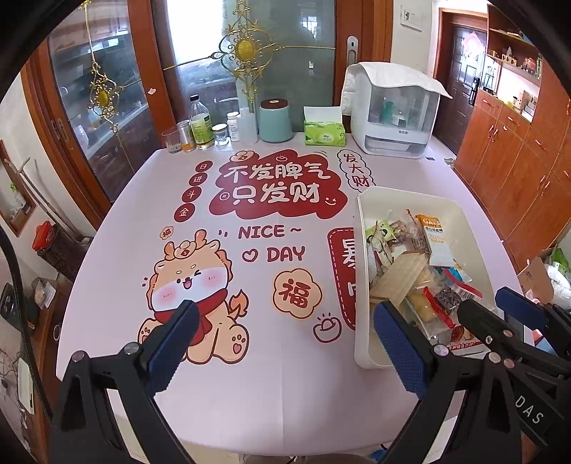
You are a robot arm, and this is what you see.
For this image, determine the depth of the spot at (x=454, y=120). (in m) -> 1.91 meters.
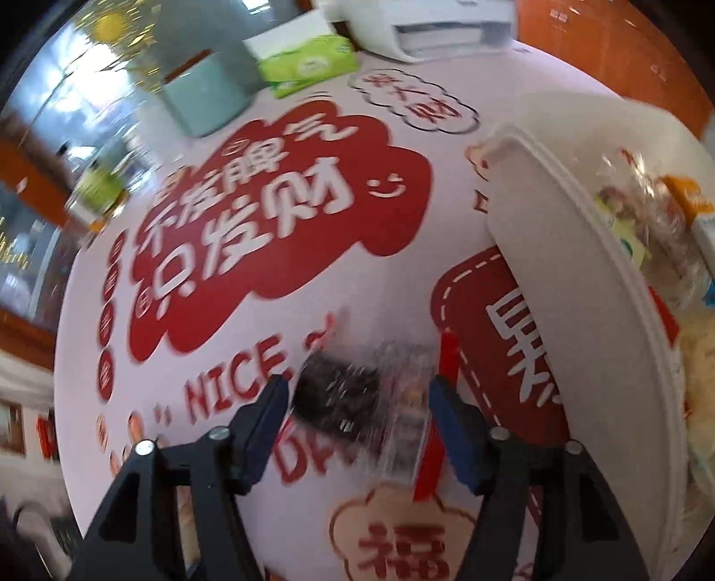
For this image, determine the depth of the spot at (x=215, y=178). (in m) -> 0.25 meters.
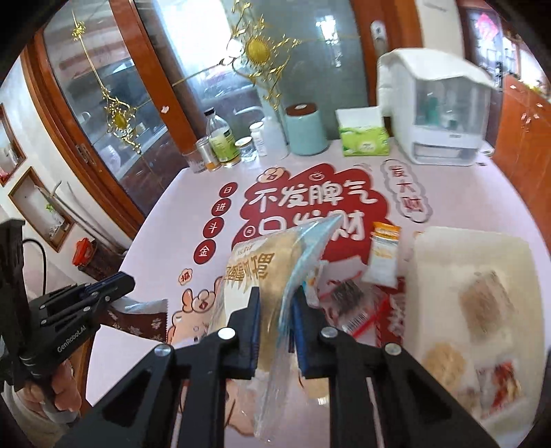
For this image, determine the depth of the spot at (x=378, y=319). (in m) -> 0.26 meters.
